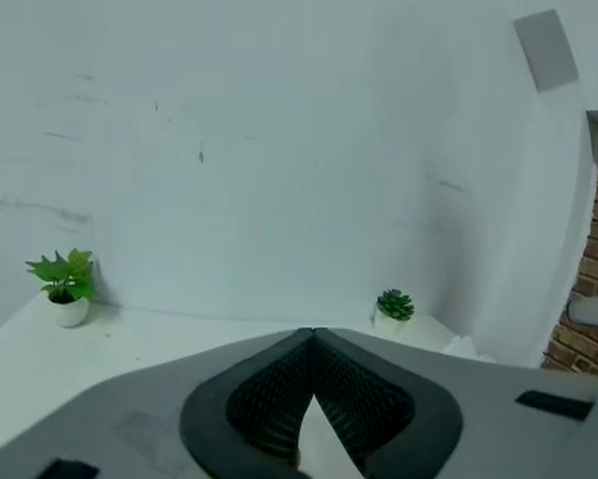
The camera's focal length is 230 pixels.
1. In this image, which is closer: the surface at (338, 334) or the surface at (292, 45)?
The surface at (338, 334).
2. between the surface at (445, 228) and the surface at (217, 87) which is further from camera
The surface at (445, 228).
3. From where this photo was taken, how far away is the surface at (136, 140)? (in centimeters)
Around 25.6 cm.
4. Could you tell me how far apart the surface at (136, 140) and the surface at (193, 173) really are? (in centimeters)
Around 9.1 cm.
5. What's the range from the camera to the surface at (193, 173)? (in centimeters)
Around 28.9 cm.
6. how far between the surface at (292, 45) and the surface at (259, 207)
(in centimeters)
Around 24.5 cm.
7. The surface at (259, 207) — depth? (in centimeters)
Around 32.6 cm.
